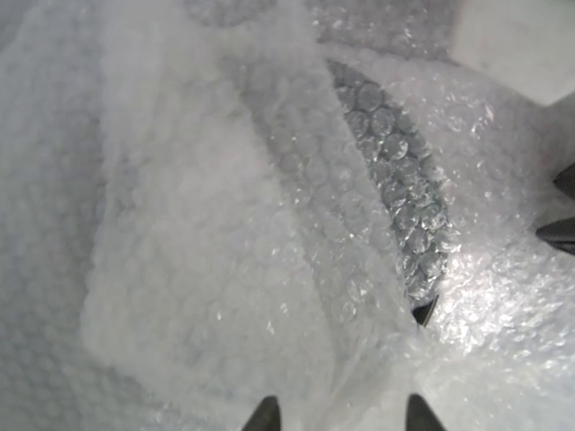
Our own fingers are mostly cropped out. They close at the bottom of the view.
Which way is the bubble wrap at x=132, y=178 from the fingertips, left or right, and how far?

8.8 cm to the left

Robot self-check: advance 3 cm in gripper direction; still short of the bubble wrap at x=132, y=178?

yes

